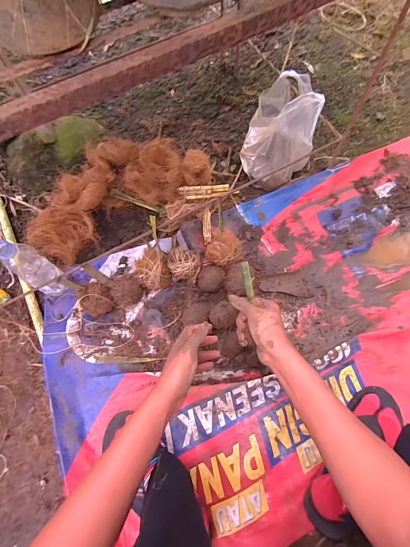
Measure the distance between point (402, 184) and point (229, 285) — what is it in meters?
0.61

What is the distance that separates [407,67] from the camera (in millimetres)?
1012

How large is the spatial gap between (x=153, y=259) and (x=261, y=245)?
11.48 inches

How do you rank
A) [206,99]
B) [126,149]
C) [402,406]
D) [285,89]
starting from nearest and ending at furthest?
[402,406] → [285,89] → [126,149] → [206,99]

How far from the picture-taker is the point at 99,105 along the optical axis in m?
0.95

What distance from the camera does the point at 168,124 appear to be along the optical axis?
910 millimetres

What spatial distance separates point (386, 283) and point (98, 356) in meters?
0.73

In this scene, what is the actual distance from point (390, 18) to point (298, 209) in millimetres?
1027

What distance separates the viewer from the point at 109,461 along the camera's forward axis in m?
0.35

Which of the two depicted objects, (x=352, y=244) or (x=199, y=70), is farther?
(x=199, y=70)

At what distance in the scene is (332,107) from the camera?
945mm

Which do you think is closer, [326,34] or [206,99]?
[206,99]

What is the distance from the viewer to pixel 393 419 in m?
0.57

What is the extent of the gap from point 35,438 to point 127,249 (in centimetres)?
46.8

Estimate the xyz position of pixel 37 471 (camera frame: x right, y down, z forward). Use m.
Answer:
(-0.344, 0.406, 0.597)

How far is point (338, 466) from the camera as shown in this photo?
15.16 inches

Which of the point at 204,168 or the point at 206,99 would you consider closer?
the point at 204,168

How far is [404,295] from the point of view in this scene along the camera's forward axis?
0.70 metres

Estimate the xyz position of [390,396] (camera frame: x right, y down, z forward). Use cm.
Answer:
(39.8, 26.4, 61.3)

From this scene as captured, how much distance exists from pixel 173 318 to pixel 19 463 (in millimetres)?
433

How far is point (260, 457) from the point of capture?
0.58 meters

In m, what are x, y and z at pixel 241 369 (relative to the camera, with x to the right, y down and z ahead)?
(0.082, 0.215, 0.644)

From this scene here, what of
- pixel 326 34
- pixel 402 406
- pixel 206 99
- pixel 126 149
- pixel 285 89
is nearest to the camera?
pixel 402 406
